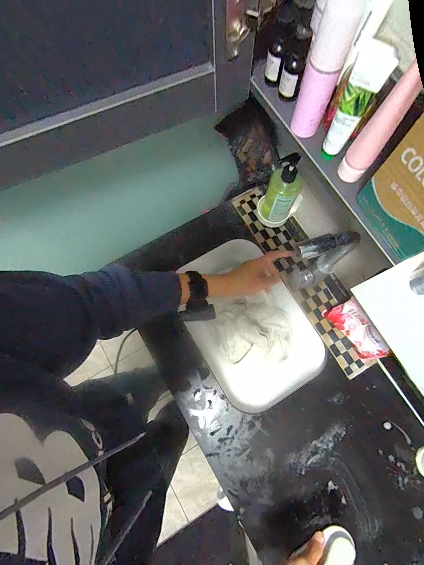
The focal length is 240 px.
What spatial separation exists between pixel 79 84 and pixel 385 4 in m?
0.335

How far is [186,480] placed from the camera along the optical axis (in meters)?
1.242

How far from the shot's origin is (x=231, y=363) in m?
0.668

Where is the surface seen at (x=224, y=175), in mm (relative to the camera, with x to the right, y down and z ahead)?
(38, -286, 704)

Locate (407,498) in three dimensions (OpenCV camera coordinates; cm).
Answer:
(45.8, 50.9, 49.5)

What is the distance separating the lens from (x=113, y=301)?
40.1 centimetres

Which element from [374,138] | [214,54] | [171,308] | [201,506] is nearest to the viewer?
[374,138]

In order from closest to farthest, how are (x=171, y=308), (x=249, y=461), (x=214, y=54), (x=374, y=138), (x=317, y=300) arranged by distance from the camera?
(x=374, y=138)
(x=214, y=54)
(x=171, y=308)
(x=249, y=461)
(x=317, y=300)

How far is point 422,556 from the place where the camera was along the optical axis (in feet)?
1.532

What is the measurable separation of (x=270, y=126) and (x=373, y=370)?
2.100 ft

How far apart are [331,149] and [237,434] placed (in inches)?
23.28

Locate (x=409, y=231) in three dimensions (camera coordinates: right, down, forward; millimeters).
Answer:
(222, -55, 265)

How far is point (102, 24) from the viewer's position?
0.852 ft

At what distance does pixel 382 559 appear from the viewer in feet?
1.533

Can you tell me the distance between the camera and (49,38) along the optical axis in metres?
0.248

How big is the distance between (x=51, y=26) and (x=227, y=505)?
1478 mm

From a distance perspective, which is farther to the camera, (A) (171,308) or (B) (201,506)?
(B) (201,506)

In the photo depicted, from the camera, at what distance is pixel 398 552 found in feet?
1.551

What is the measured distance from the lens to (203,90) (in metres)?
0.385

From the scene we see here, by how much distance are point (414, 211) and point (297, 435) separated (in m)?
0.534

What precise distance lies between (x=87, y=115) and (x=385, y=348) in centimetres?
66.1

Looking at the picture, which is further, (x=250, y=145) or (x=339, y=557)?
(x=250, y=145)

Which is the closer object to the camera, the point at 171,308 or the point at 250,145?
the point at 171,308
